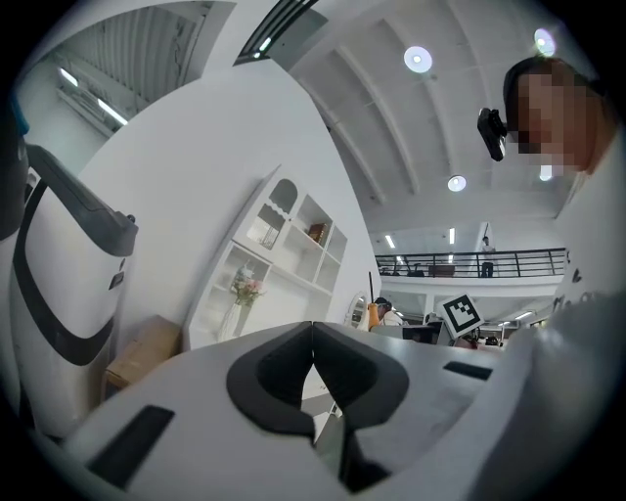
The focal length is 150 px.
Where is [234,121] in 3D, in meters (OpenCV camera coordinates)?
(-0.658, -1.084, 0.919)

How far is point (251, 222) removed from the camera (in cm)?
82.1

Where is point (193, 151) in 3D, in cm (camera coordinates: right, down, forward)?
(-82.3, -68.7, 73.6)

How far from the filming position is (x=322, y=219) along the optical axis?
1.406 metres

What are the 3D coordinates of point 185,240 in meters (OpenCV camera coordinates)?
(-0.776, -0.064, 0.738)

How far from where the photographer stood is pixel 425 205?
213.74 inches

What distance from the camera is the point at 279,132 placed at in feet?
4.093

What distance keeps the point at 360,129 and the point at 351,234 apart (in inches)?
174.16

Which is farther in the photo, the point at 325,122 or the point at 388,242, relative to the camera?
the point at 388,242

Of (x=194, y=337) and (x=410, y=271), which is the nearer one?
(x=194, y=337)

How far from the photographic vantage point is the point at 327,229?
53.76 inches

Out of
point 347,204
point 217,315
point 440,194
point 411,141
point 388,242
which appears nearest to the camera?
point 217,315

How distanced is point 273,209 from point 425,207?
7.140 metres

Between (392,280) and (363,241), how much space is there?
3203mm

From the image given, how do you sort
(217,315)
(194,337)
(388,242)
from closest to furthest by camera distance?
(194,337)
(217,315)
(388,242)

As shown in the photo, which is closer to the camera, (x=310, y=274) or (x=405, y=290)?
(x=310, y=274)

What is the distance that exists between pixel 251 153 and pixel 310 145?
84.9 cm

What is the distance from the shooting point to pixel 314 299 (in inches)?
57.31

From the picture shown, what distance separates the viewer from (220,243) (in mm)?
898

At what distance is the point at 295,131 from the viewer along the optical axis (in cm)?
140.9

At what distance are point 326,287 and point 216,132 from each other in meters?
1.642

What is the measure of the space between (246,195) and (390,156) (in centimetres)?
572.8

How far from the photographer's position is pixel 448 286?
3476 mm
